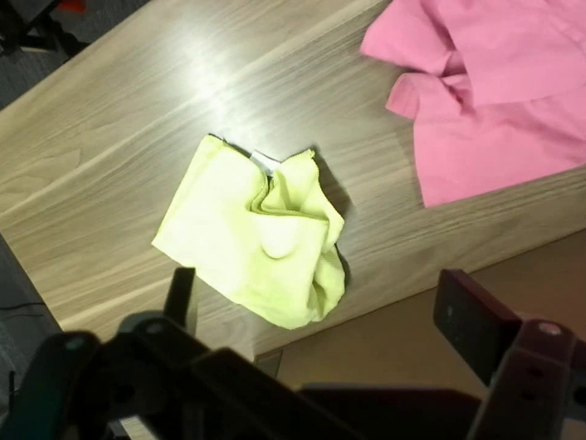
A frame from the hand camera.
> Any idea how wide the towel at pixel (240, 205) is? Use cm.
19.9 cm
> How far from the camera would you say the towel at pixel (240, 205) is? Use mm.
505 mm
